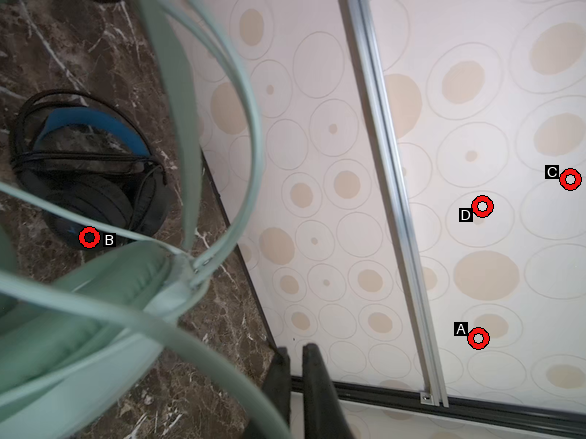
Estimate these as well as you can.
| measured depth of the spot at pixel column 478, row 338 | 20.5 inches |
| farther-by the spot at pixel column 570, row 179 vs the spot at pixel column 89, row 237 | 2.1 inches |
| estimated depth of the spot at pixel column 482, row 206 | 17.2 inches |
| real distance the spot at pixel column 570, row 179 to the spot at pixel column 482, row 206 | 4.6 inches |
